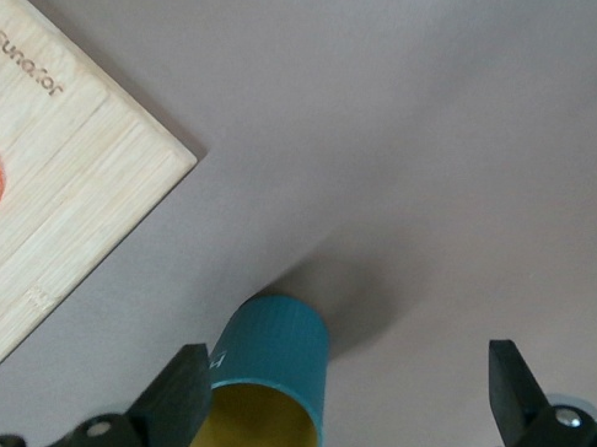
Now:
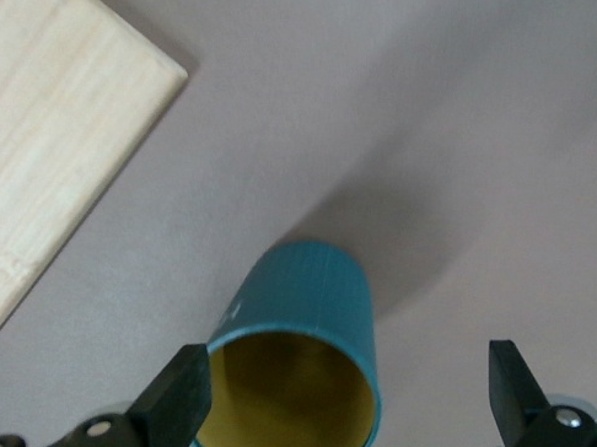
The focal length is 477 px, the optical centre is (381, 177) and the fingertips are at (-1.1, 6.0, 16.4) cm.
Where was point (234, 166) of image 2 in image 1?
[226, 232]
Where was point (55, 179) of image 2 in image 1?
[83, 235]
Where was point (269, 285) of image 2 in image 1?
[247, 340]
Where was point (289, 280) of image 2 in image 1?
[263, 337]
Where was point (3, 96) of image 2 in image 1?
[49, 168]
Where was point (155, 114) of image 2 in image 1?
[167, 191]
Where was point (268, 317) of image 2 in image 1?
[244, 372]
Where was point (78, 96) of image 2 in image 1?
[108, 174]
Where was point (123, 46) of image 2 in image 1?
[149, 139]
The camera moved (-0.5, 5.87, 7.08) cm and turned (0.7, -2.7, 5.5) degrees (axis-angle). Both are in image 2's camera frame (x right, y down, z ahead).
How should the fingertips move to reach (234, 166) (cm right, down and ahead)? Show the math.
Same point in image 1: (226, 232)
Lens distortion: small
Corrected for the turn = (226, 232) rotated by (-0.7, 2.7, -5.5) degrees = (256, 250)
Disparity in y = 250 − 166 = 84 px
Pixels from centre = 250 − 177 = 73 px
Depth = (focal length × move down − pixels from centre × move ahead) ÷ disparity = (477 × 5.87 − 73 × 7.08) ÷ 84 = (2799.99 − 516.84) ÷ 84 = 2283.15 ÷ 84 = 27.2 cm
Right of the camera = (x − centre x) × depth ÷ focal length = (234 − 381) × 27.2 ÷ 477 = -8.4 cm
Down from the camera = (y − centre y) × depth ÷ focal length = (166 − 177) × 27.2 ÷ 477 = -0.6 cm
From the fingertips = (right, down, depth) − fingertips = (-8.4, -0.6, 27.2) − (-1.1, 6.0, 16.4) = (-7.3, -6.6, 10.8) cm
Would the fingertips close on that exact spot? no
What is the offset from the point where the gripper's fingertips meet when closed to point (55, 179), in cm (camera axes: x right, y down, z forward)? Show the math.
Same point in image 1: (83, 235)
Lens distortion: small
Corrected for the turn = (83, 235) rotated by (-0.7, 2.7, -5.5) degrees = (120, 266)
Disparity in y = 266 − 179 = 87 px
Pixels from centre = 266 − 177 = 89 px
Depth = (focal length × move down − pixels from centre × move ahead) ÷ disparity = (477 × 5.87 − 89 × 7.08) ÷ 87 = (2799.99 − 630.12) ÷ 87 = 2169.87 ÷ 87 = 24.9 cm
Right of the camera ≈ -17.2 cm
Down from the camera ≈ 0.1 cm
From the fingertips = (right, down, depth) − fingertips = (-17.2, 0.1, 24.9) − (-1.1, 6.0, 16.4) = (-16.1, -5.9, 8.5) cm
Would the fingertips close on that exact spot? no
